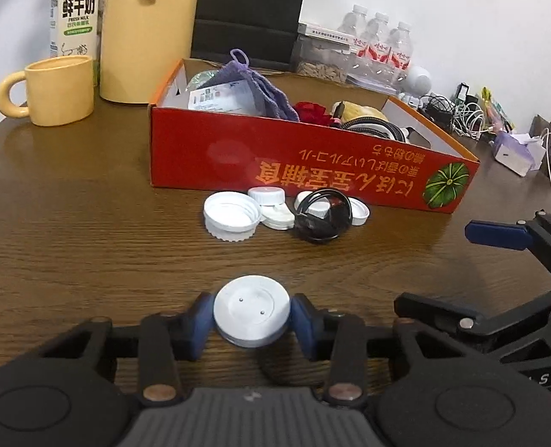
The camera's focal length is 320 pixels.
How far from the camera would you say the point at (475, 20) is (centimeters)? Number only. 63.6
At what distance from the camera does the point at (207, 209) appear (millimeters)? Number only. 214
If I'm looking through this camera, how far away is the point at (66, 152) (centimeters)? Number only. 26.9
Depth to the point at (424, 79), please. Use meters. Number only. 0.670
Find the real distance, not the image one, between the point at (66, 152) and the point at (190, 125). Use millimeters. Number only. 162
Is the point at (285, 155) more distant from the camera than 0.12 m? yes
